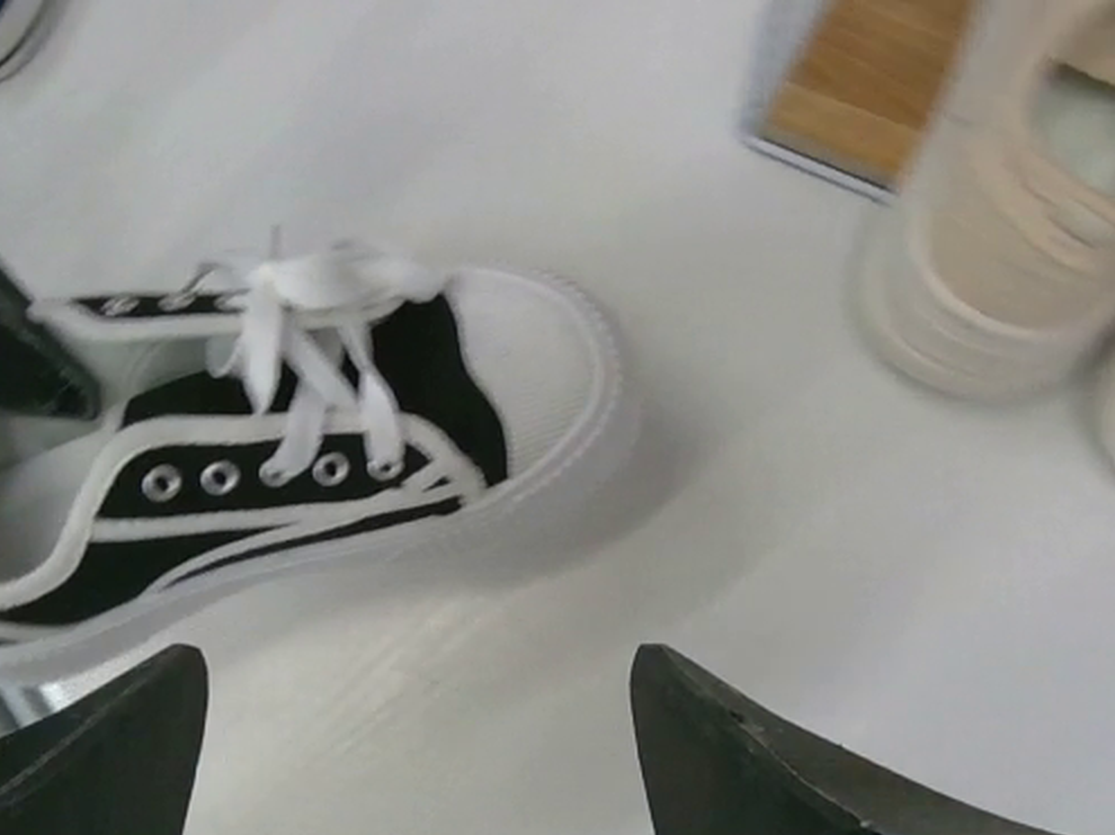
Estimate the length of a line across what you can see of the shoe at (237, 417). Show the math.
Actual size ≈ 9.0 cm
Opposite edges: (194, 282), (286, 572)
Size in the image = √((286 - 194)² + (572 - 282)²) = 304 px
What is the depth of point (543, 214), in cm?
36.4
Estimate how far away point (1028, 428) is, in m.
0.317
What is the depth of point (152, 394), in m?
0.250
